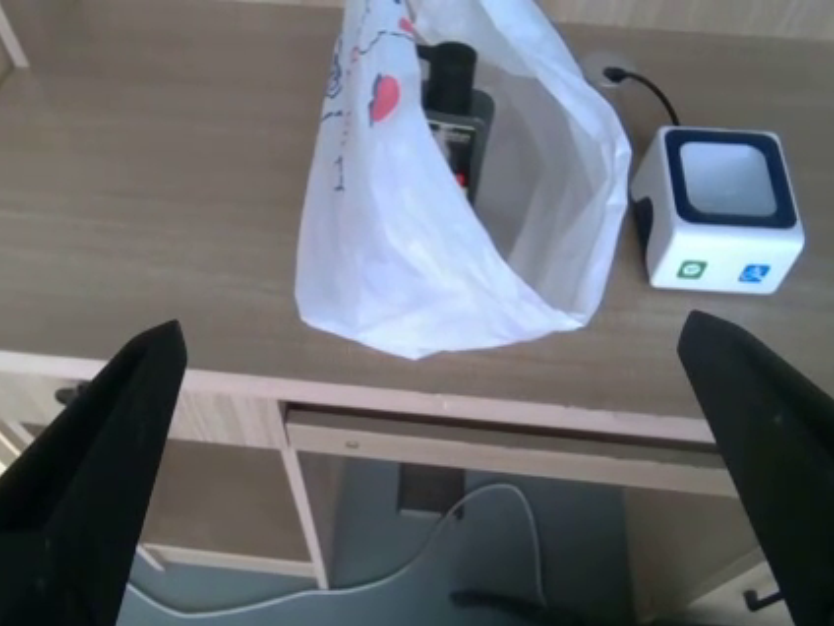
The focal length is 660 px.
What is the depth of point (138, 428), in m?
0.108
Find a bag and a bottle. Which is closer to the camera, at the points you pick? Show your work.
Bag: at (429, 278), depth ≈ 35.3 cm
Bottle: at (459, 107), depth ≈ 43.4 cm
Comparison: 35.3 < 43.4
Closer to the camera: bag
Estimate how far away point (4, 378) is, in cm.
49.6
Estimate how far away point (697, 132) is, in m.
0.474
